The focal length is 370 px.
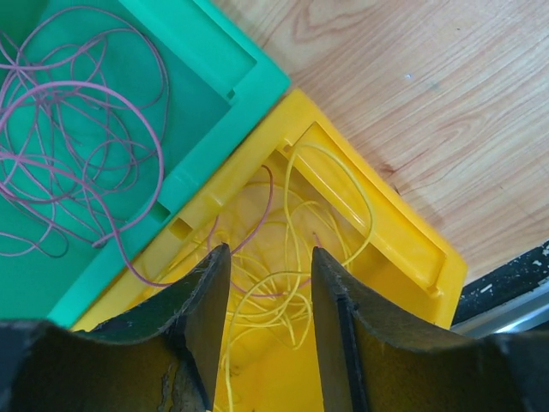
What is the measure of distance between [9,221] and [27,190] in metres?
0.021

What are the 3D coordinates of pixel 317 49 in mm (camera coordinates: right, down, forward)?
(20, -73, 174)

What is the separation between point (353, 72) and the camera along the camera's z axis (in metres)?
0.177

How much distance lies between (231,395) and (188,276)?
168mm

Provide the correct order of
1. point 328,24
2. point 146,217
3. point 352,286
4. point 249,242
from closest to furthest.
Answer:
1. point 352,286
2. point 146,217
3. point 328,24
4. point 249,242

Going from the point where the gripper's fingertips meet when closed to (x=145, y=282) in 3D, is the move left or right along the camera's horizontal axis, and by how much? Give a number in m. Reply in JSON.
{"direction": "left", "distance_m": 0.048}

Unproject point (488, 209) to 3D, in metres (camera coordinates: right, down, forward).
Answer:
(0.114, 0.002, 0.197)

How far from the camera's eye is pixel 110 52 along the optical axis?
18.5 cm

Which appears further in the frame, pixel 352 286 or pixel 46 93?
pixel 46 93

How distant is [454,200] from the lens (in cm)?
19.7

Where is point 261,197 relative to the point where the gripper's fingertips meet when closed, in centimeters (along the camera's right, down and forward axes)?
(-0.6, -2.3, 6.0)

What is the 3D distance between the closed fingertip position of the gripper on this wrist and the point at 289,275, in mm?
80

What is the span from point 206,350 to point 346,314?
0.036 meters

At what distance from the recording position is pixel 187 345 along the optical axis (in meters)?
0.071

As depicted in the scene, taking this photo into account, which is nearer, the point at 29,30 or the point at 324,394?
the point at 324,394

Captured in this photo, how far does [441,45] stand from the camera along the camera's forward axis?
16.8 centimetres

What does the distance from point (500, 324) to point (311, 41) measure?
0.669ft

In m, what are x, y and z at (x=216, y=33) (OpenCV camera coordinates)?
(-0.022, -0.067, 0.143)

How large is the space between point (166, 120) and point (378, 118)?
0.358 ft

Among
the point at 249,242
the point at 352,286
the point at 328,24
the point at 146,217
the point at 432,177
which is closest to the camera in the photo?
the point at 352,286

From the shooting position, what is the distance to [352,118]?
18.6cm

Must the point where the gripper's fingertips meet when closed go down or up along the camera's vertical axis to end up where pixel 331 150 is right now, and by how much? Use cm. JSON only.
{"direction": "up", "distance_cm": 4.2}

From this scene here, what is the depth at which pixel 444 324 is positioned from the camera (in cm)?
16.4

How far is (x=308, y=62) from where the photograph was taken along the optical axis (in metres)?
0.177

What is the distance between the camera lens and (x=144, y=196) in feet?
0.707

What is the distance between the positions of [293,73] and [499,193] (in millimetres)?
123
